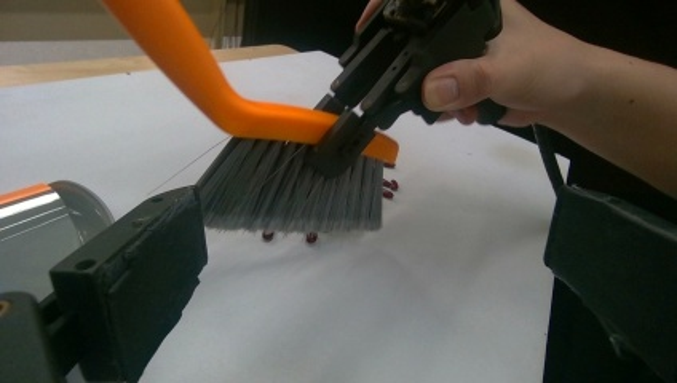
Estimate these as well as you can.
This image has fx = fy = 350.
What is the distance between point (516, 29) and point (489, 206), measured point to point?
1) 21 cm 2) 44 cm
1) 21 cm

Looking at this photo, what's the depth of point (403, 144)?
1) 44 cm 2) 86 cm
1) 44 cm

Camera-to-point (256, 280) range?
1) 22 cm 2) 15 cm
1) 22 cm

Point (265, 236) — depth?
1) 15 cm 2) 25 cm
2) 25 cm

